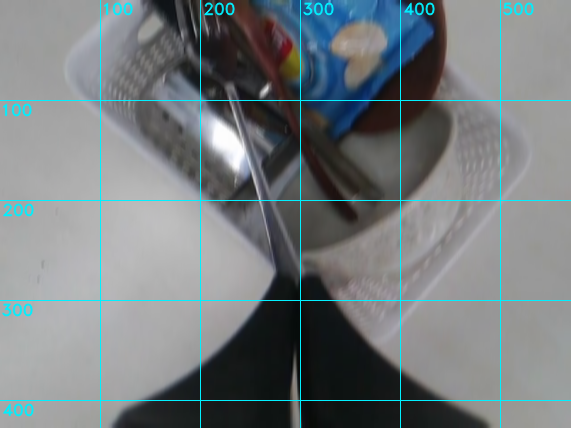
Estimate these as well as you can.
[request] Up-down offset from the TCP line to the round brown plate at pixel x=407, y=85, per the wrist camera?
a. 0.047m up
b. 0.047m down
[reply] a. 0.047m up
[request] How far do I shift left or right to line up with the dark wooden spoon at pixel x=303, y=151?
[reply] 0.012m to the right
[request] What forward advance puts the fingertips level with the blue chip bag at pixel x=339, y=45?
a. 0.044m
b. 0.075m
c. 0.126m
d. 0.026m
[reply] c. 0.126m
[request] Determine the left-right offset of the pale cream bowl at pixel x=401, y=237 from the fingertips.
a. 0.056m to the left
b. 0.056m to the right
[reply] b. 0.056m to the right
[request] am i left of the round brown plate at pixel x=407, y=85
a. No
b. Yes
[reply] b. Yes
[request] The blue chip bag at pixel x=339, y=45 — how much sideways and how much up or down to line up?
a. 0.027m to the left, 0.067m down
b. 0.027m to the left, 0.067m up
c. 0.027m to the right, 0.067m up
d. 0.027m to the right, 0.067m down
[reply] c. 0.027m to the right, 0.067m up
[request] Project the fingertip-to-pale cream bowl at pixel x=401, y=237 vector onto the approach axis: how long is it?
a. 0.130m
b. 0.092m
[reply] b. 0.092m
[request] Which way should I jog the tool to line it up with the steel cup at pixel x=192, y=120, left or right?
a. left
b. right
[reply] a. left
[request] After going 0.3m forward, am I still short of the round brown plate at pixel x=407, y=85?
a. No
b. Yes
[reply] a. No
